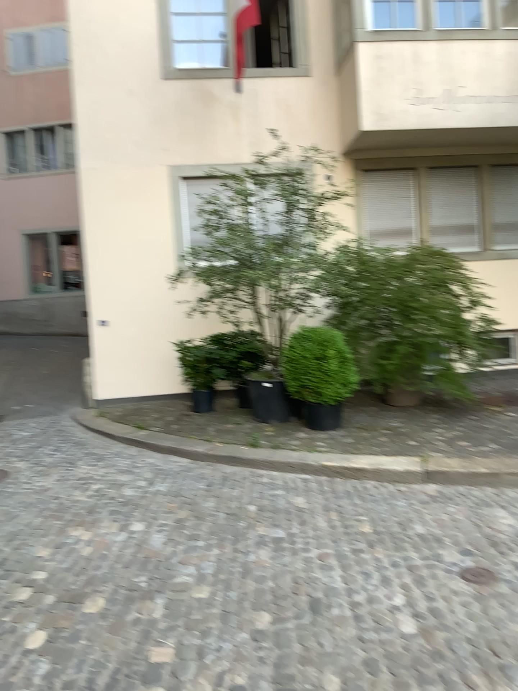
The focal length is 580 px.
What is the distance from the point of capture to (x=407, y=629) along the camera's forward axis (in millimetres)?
2496

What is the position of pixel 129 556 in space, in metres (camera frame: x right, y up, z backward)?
(-0.76, -1.24, -3.37)

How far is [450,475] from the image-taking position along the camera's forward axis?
4.59 meters

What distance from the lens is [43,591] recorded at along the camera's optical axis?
9.88ft

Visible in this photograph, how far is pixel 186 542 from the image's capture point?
3.52 meters

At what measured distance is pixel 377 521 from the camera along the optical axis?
373 cm

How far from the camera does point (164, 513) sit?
403 centimetres

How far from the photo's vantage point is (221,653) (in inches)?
95.0

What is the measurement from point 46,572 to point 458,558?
2284 mm

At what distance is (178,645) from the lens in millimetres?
2480

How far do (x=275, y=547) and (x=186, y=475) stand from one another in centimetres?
168

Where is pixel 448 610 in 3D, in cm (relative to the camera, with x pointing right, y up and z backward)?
(86, -122, -263)

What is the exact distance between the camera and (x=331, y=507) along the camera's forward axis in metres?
4.01

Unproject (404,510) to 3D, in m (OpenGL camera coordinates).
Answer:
(0.98, -1.13, -3.91)
